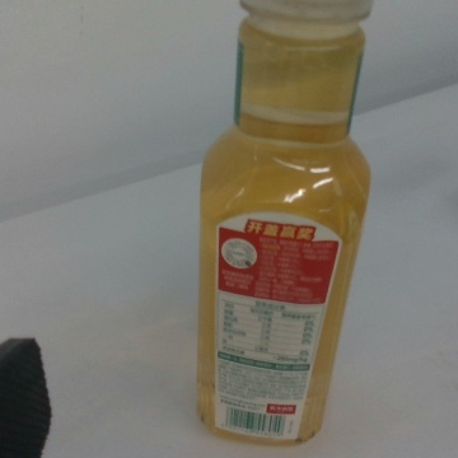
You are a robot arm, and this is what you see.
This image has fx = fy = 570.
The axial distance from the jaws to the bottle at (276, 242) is 76 millimeters.
